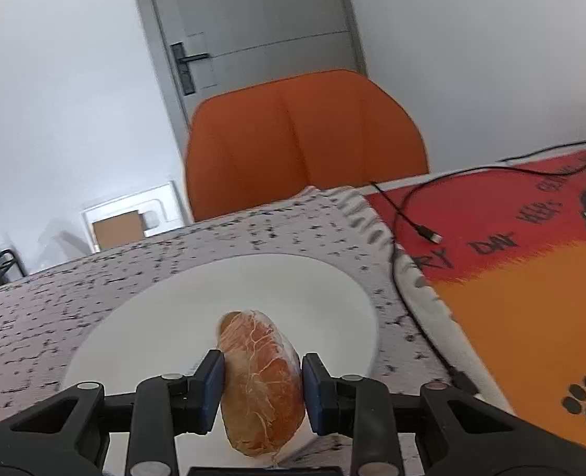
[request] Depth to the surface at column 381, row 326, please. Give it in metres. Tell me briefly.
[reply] About 0.26 metres from the camera.
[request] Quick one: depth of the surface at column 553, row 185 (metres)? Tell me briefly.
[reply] Depth: 0.42 metres.
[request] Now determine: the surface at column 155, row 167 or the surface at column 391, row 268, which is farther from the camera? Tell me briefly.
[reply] The surface at column 155, row 167 is deeper.
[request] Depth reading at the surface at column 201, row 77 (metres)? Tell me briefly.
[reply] Its depth is about 1.51 metres.
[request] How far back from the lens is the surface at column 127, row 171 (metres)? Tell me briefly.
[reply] 1.62 metres or so.
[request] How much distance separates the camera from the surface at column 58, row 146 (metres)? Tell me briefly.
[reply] Looks like 1.51 metres.
